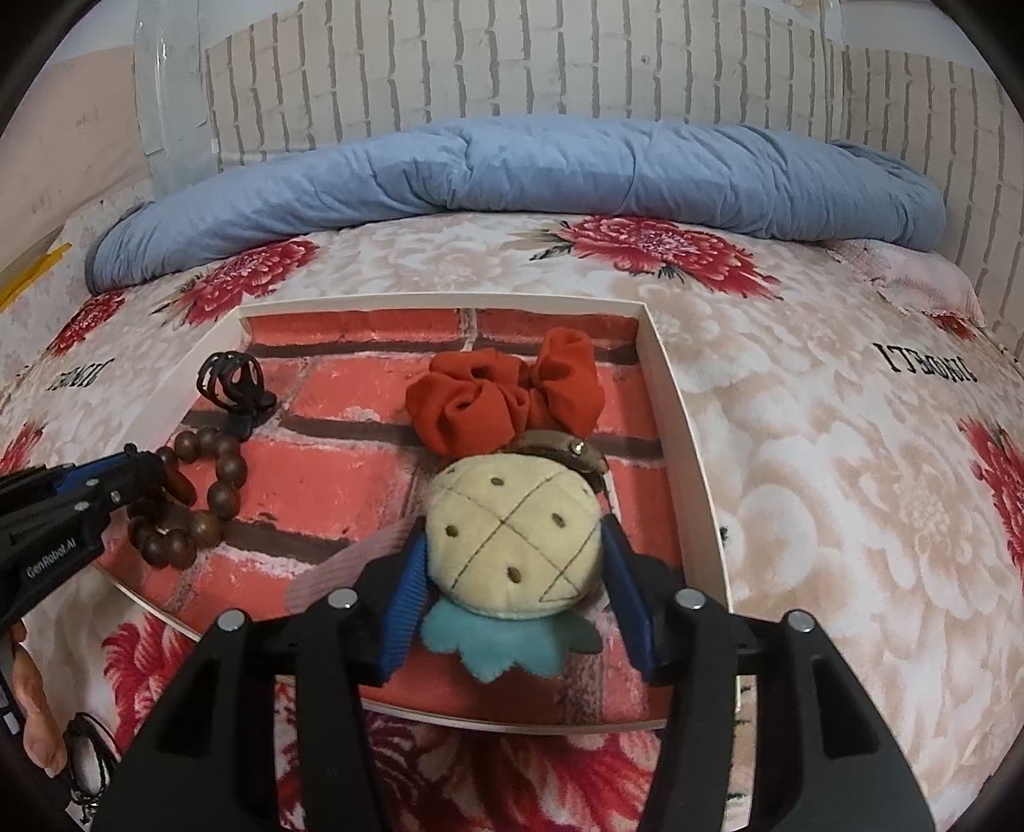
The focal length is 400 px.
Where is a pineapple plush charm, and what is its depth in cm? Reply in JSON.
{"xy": [512, 506], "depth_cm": 10.3}
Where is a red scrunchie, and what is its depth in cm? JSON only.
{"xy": [506, 397], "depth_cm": 17.6}
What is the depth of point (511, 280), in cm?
33.7
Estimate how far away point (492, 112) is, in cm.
74.0
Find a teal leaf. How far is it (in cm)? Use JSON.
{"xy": [506, 640], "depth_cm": 8.9}
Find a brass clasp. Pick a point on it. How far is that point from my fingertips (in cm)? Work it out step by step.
Where the fingertips would meet: at (516, 528), depth ≈ 12.9 cm
Brass clasp: at (570, 452), depth ≈ 14.6 cm
Forward = object depth − fingertip depth = 14.6 − 12.9 = 1.7 cm
Right of the fingertips ≈ 2.0 cm
Down from the fingertips ≈ -2.4 cm
Distance = √(forward² + right² + down²) = √(1.7² + 2.0² + (-2.4)²) = 3.6 cm
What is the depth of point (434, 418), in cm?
17.3
